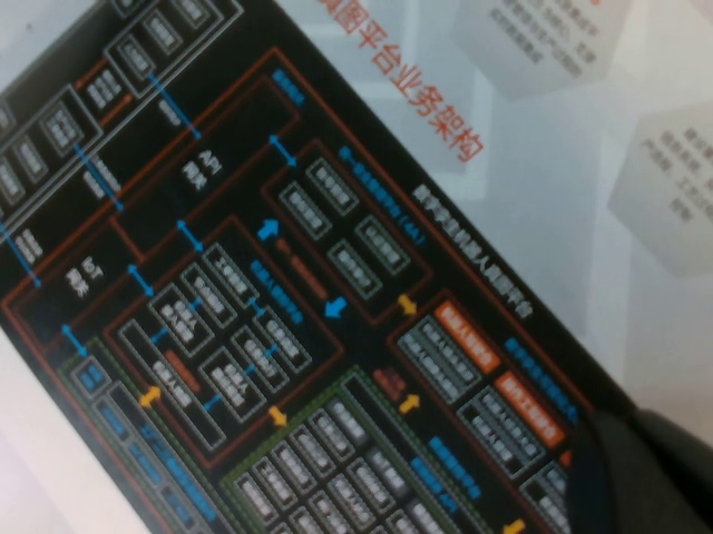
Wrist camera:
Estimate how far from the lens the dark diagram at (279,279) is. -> About 147 millimetres.
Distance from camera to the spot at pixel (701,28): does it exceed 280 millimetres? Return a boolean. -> False
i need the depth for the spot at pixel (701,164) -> About 130 millimetres.
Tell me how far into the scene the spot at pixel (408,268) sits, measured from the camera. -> About 140 millimetres.
